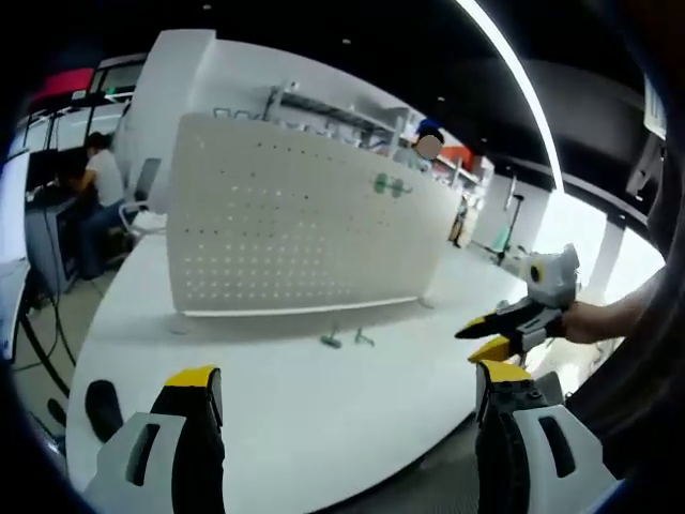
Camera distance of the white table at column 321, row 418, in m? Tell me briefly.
Its depth is about 0.27 meters.
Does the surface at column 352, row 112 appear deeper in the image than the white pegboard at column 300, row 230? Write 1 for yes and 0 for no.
1
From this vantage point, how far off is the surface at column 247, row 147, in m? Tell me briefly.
Roughly 0.30 meters from the viewpoint.
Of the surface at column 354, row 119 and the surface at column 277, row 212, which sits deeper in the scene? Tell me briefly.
the surface at column 354, row 119
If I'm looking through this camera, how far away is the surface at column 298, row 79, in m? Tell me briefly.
2.13 meters, roughly.
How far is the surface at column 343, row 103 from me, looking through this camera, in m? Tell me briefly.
Depth: 2.55 meters.
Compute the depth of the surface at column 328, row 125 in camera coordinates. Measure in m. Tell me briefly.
Estimated at 2.59 meters.
